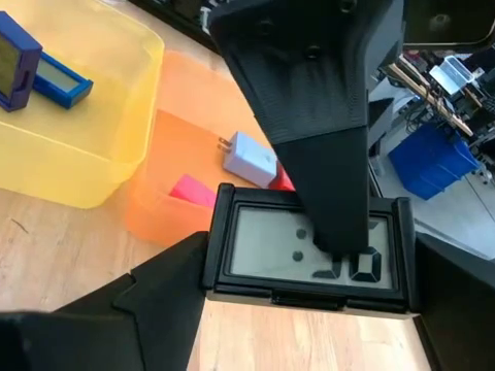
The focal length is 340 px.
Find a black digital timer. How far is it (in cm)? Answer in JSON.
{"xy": [267, 264], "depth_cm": 9.3}
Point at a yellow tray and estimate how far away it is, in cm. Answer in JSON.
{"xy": [55, 154], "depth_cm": 19.7}
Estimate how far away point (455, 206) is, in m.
3.705
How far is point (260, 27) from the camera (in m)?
0.099
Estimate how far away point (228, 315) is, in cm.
26.8
